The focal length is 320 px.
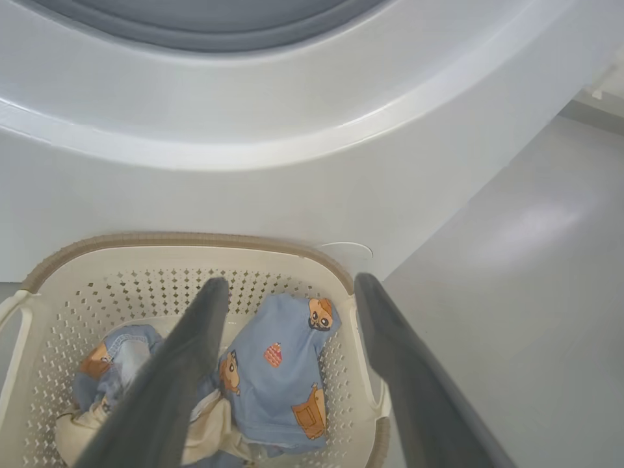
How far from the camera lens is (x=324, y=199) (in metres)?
0.31

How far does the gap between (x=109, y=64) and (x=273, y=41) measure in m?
0.10

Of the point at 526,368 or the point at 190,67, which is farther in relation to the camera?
the point at 526,368

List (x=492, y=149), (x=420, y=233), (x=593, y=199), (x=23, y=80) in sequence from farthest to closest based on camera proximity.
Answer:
(x=593, y=199) → (x=420, y=233) → (x=492, y=149) → (x=23, y=80)

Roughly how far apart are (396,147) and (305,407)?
26.5 cm

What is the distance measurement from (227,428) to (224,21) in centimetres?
33.5

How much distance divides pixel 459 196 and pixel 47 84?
13.92 inches

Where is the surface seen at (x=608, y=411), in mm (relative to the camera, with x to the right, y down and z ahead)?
(509, 304, 524)

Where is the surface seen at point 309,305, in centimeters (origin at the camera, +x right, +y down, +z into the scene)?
(-0.2, 7.5, 32.7)

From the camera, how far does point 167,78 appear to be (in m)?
0.21

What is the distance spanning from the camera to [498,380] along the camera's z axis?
0.49 m

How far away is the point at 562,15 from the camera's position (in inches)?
7.84

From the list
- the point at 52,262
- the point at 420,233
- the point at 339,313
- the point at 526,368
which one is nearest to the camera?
the point at 52,262

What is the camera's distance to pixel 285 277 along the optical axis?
1.181 ft

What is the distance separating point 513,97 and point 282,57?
17.3 cm

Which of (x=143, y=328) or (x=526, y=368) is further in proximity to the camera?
(x=526, y=368)

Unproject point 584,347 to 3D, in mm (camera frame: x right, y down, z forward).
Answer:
(518, 215, 595)

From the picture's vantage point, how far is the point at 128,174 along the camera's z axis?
0.24m

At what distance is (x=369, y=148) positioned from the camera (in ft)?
0.86

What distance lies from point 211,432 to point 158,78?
29.0 centimetres

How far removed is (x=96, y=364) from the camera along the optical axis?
10.72 inches

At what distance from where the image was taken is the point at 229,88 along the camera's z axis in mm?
223

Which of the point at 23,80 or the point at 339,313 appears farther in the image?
the point at 339,313
